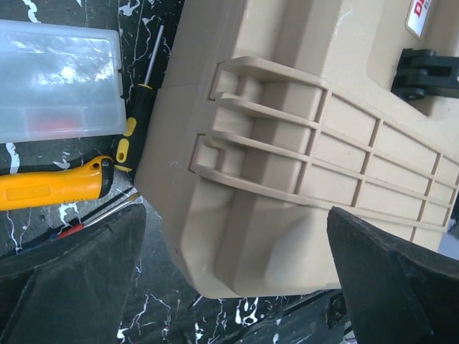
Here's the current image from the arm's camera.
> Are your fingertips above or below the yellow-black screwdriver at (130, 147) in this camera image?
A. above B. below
B
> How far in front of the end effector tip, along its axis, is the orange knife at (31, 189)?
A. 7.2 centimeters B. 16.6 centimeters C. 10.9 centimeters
A
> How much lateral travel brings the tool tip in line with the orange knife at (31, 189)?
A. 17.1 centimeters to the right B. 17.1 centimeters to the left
B
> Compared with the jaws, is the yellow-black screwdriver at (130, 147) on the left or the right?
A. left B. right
A
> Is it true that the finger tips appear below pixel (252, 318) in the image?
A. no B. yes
A
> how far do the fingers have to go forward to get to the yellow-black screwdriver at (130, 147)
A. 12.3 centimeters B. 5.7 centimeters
A
